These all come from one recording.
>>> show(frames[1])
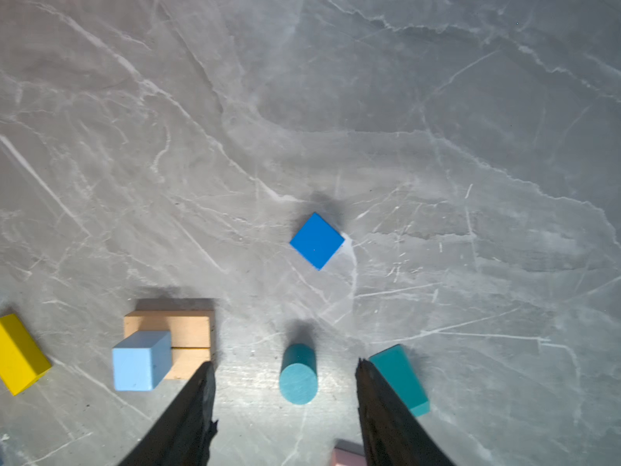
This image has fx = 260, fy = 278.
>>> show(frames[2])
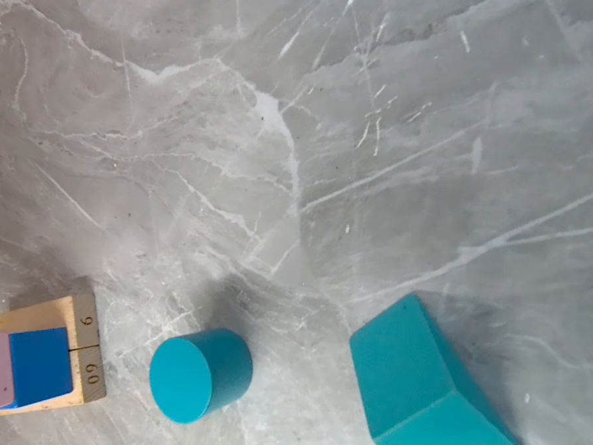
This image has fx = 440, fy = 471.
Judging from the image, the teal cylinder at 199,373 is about 4.0 centimetres long.
